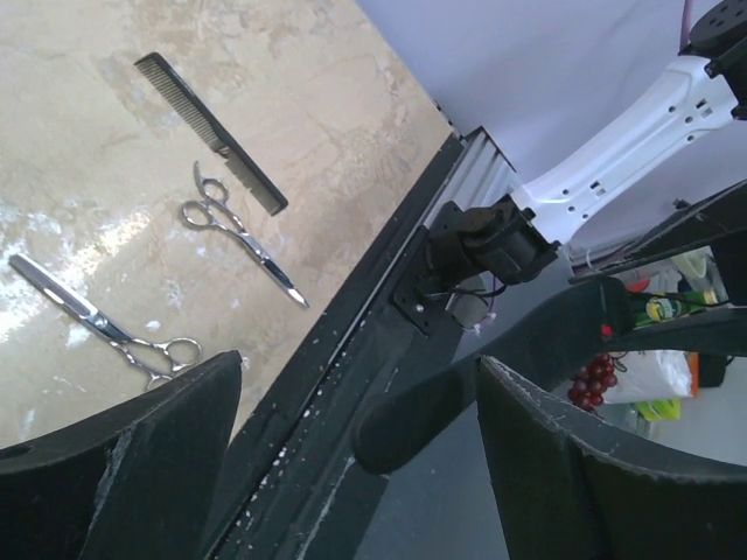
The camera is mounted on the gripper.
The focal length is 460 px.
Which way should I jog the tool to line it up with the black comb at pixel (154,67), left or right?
Pretty sure it's left.
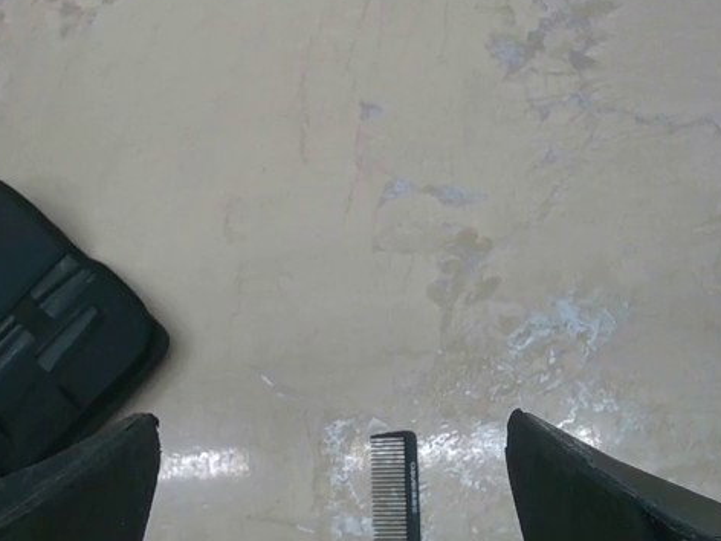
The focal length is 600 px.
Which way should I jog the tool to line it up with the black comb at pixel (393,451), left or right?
Pretty sure it's right.
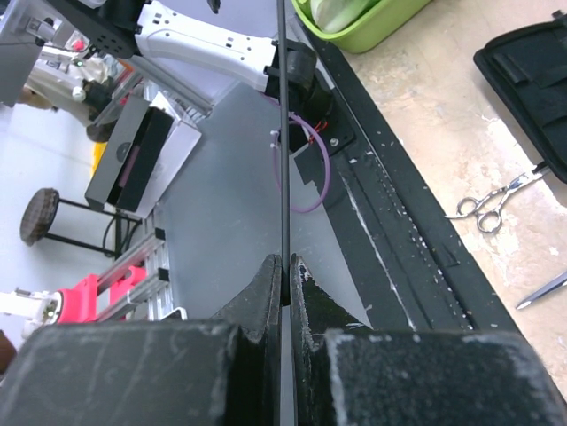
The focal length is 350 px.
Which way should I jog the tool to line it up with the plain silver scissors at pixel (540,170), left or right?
Pretty sure it's right.
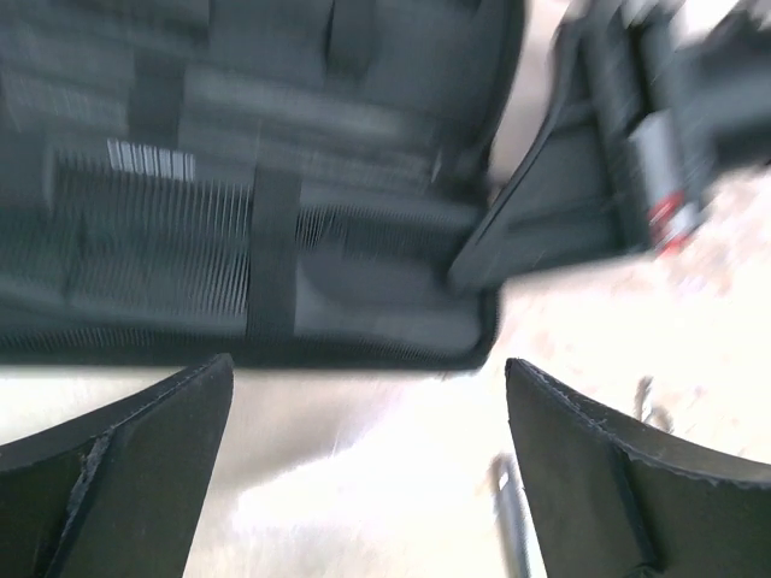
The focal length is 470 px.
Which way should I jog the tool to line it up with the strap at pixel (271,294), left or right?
Pretty sure it's left.
